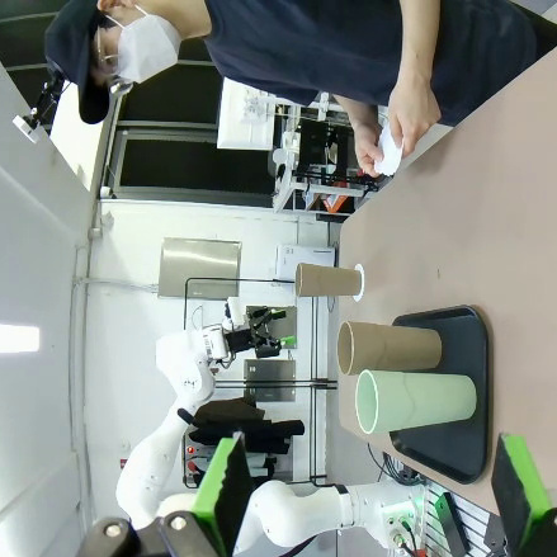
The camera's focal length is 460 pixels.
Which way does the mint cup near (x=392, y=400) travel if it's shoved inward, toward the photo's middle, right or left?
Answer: Left
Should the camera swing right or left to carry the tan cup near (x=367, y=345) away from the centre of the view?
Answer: Left
